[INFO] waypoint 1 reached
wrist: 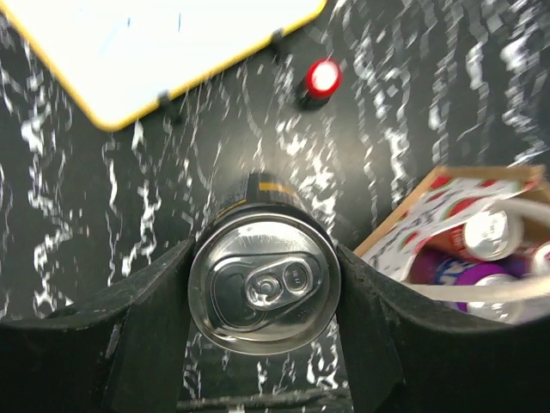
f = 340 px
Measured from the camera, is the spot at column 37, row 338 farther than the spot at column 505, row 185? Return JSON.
{"estimate": false}
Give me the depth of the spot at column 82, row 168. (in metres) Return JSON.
{"estimate_m": 0.408}
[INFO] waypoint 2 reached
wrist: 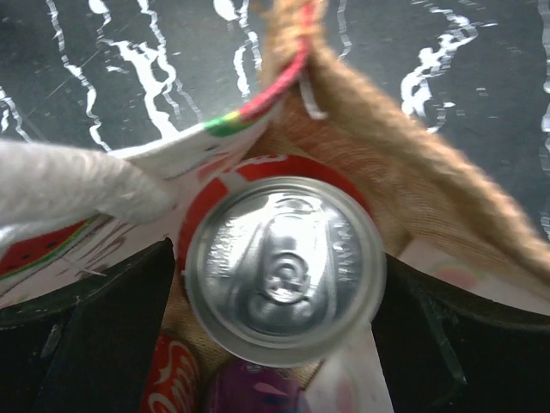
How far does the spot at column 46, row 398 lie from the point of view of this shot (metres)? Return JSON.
{"estimate_m": 0.070}
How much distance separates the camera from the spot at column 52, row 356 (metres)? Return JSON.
{"estimate_m": 0.069}
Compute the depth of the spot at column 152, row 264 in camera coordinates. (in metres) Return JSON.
{"estimate_m": 0.126}
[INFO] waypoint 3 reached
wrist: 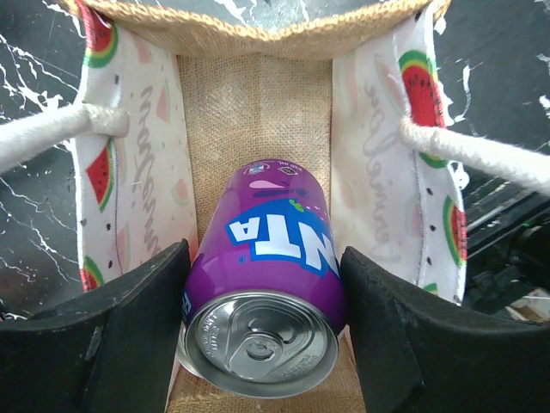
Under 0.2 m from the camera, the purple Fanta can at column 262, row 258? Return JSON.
{"estimate": true}
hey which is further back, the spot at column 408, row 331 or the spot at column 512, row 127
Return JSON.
{"estimate": "spot at column 512, row 127"}
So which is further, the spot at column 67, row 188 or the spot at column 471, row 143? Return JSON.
{"estimate": "spot at column 67, row 188"}
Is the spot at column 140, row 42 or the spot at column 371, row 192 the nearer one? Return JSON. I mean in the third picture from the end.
{"estimate": "spot at column 140, row 42"}
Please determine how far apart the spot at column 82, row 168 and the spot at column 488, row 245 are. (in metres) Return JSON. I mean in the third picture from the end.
{"estimate_m": 0.452}
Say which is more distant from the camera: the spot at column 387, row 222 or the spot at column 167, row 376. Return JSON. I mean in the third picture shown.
{"estimate": "spot at column 387, row 222"}
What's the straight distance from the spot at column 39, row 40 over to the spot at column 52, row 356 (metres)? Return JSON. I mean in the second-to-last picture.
{"estimate_m": 0.189}
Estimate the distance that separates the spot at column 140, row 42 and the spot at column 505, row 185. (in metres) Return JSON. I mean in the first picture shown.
{"estimate_m": 0.376}
